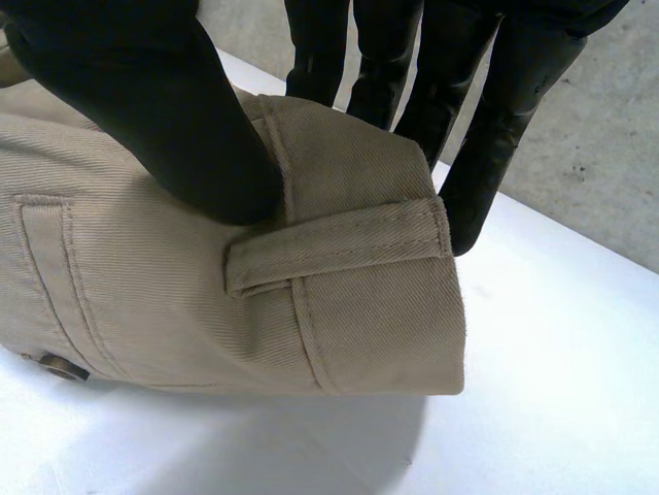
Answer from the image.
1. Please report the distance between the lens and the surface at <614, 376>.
around 38.2 cm
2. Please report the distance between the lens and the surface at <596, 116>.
around 52.3 cm
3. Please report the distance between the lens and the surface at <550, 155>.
around 56.4 cm
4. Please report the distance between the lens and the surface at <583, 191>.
around 55.3 cm
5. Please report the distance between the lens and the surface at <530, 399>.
around 33.6 cm
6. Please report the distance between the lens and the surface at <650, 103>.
around 49.1 cm
